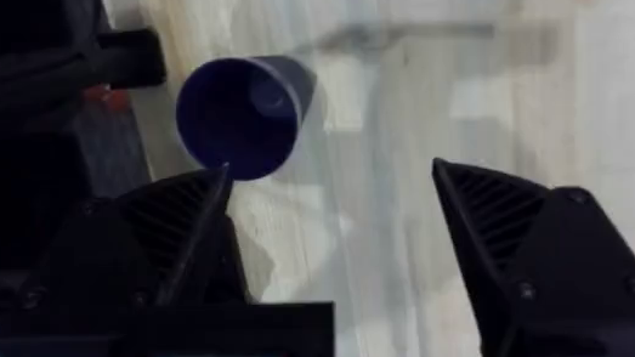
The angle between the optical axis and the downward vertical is 24°.
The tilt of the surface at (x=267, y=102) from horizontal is 5°.
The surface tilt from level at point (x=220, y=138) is 83°.
